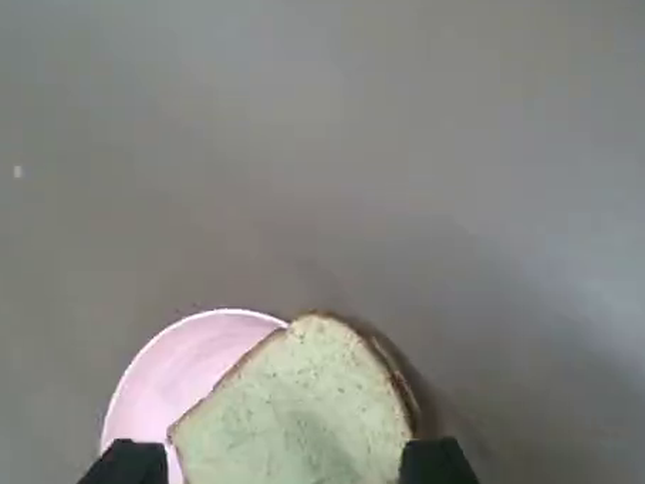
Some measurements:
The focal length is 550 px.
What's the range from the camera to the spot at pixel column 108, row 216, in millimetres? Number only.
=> 429
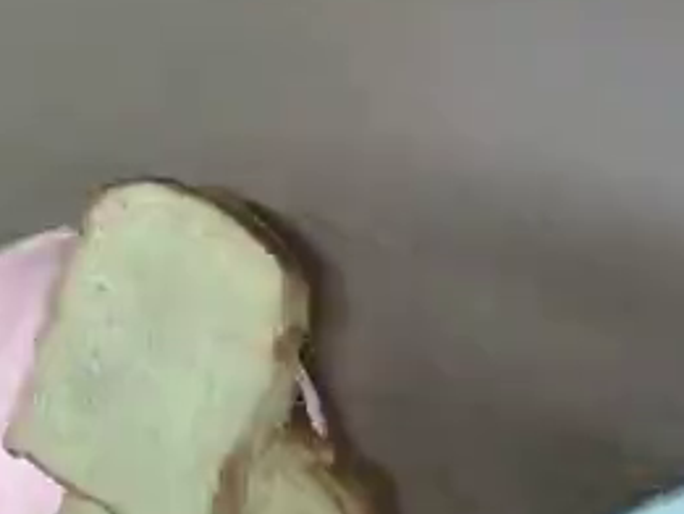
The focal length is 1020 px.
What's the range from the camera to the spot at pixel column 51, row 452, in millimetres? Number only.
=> 459
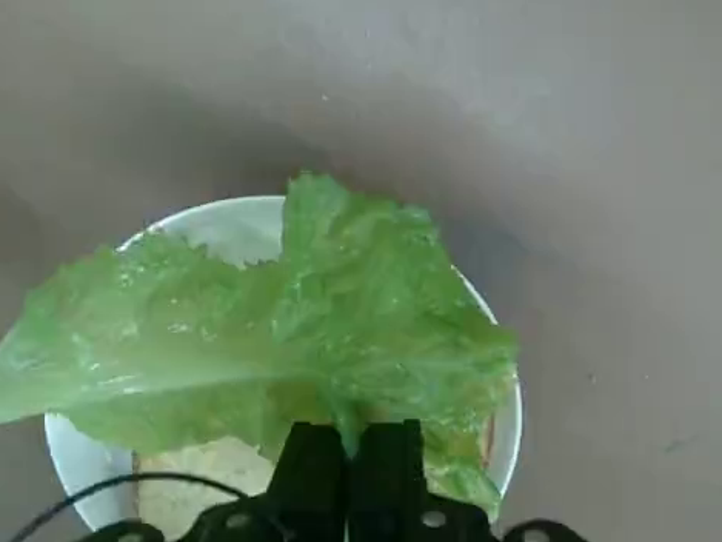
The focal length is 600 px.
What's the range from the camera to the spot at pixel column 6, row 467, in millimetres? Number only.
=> 269
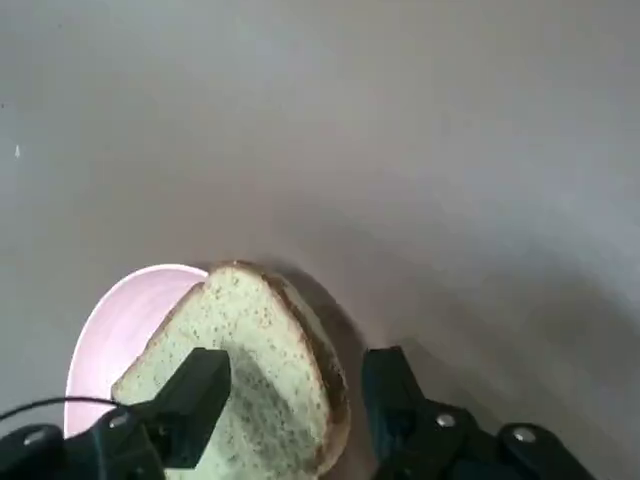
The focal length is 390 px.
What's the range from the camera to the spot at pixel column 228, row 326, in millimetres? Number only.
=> 179
